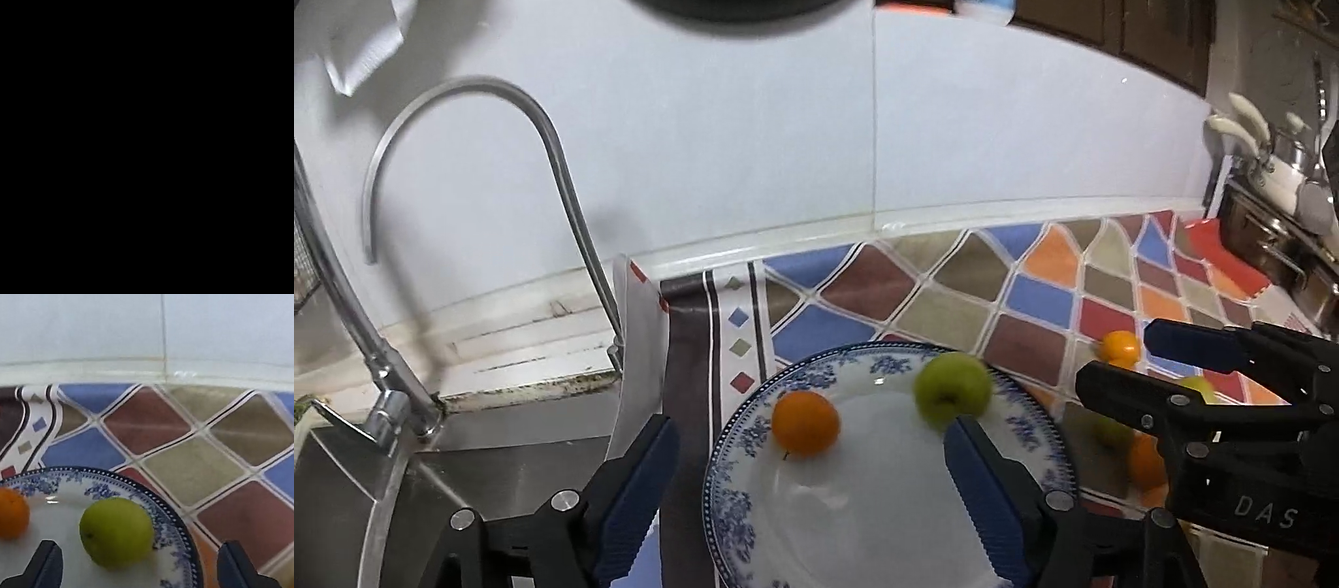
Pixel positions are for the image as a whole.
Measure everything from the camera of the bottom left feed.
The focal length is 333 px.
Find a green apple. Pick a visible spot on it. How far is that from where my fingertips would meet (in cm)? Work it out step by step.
Where the fingertips would meet: at (142, 548), depth ≈ 12.9 cm
Green apple: at (116, 531), depth ≈ 19.9 cm
Ahead = object depth - fingertip depth = 19.9 - 12.9 = 7.0 cm
Right of the fingertips ≈ -1.5 cm
Down from the fingertips ≈ 0.9 cm
Distance = √(ahead² + right² + down²) = √(7.0² + (-1.5)² + 0.9²) = 7.2 cm
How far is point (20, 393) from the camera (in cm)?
34.1
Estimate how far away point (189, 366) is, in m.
0.33
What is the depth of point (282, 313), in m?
0.27
